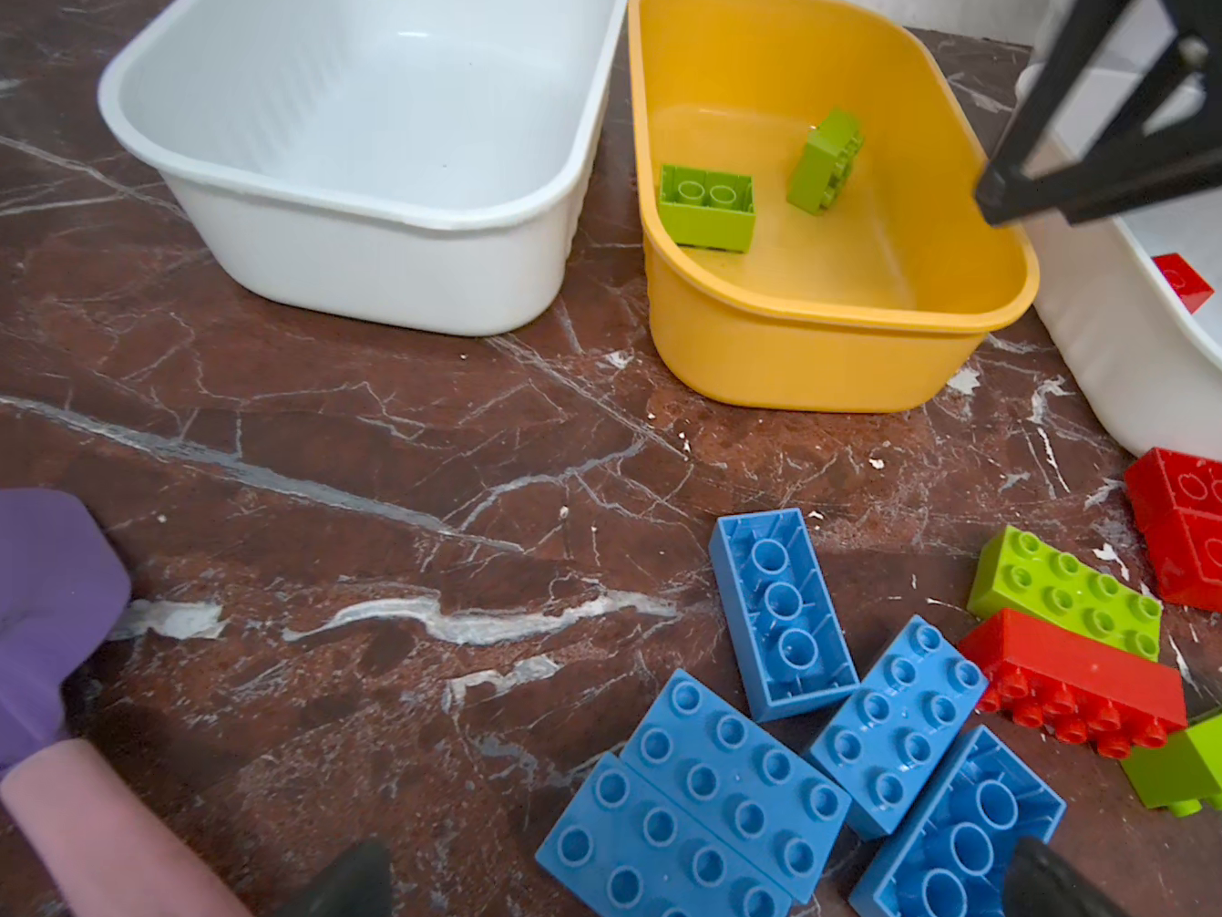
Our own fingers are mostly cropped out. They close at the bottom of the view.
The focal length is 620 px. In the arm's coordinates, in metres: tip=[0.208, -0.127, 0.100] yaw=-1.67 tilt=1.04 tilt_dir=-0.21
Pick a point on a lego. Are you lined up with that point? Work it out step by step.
Lego: pixel (628, 852)
Going straight down, the gripper lands at: (636, 908)
Error right in the image ≈ -0.002 m
Error up in the image ≈ 0.012 m
Image right, in the arm's axes = (cos(yaw), sin(yaw)) = (cos(-1.67), sin(-1.67)) = (-0.099, -0.995)
Image up, in the arm's axes = (-sin(yaw), cos(yaw)) = (0.995, -0.099)
Move = error right * image right + error up * image up = -0.002 * (-0.099, -0.995) + 0.012 * (0.995, -0.099) = (0.012, 0.001) m
Target = tip + move = (0.208, -0.127) + (0.012, 0.001) = (0.220, -0.126) m
Length of the move = sqrt(0.012^2 + 0.001^2) = 0.012 m
Lined up (within 0.02 m)? 0.012 < 0.02, so yes
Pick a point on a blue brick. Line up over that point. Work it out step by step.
Blue brick: pixel (926, 898)
Going straight down, the gripper lands at: (636, 908)
Error right in the image ≈ 0.084 m
Error up in the image ≈ 0.001 m
Image right, in the arm's axes = (cos(yaw), sin(yaw)) = (cos(-1.67), sin(-1.67)) = (-0.099, -0.995)
Image up, in the arm's axes = (-sin(yaw), cos(yaw)) = (0.995, -0.099)
Move = error right * image right + error up * image up = 0.084 * (-0.099, -0.995) + 0.001 * (0.995, -0.099) = (-0.007, -0.084) m
Target = tip + move = (0.208, -0.127) + (-0.007, -0.084) = (0.201, -0.211) m
Length of the move = sqrt((-0.007)^2 + (-0.084)^2) = 0.084 m
Lined up before moving (within 0.02 m)? 0.084 >= 0.02, so no
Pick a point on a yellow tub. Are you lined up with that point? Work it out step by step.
Yellow tub: pixel (847, 316)
Going straight down, the gripper lands at: (636, 908)
Error right in the image ≈ 0.063 m
Error up in the image ≈ 0.165 m
Image right, in the arm's axes = (cos(yaw), sin(yaw)) = (cos(-1.67), sin(-1.67)) = (-0.099, -0.995)
Image up, in the arm's axes = (-sin(yaw), cos(yaw)) = (0.995, -0.099)
Move = error right * image right + error up * image up = 0.063 * (-0.099, -0.995) + 0.165 * (0.995, -0.099) = (0.158, -0.079) m
Target = tip + move = (0.208, -0.127) + (0.158, -0.079) = (0.366, -0.206) m
Length of the move = sqrt(0.158^2 + (-0.079)^2) = 0.177 m
Lined up (within 0.02 m)? 0.177 >= 0.02, so no
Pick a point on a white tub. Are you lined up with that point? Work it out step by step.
White tub: pixel (366, 130)
Going straight down, the gripper lands at: (636, 908)
Error right in the image ≈ -0.151 m
Error up in the image ≈ 0.328 m
Image right, in the arm's axes = (cos(yaw), sin(yaw)) = (cos(-1.67), sin(-1.67)) = (-0.099, -0.995)
Image up, in the arm's axes = (-sin(yaw), cos(yaw)) = (0.995, -0.099)
Move = error right * image right + error up * image up = -0.151 * (-0.099, -0.995) + 0.328 * (0.995, -0.099) = (0.341, 0.118) m
Target = tip + move = (0.208, -0.127) + (0.341, 0.118) = (0.549, -0.009) m
Length of the move = sqrt(0.341^2 + 0.118^2) = 0.361 m
Lined up (within 0.02 m)? 0.361 >= 0.02, so no
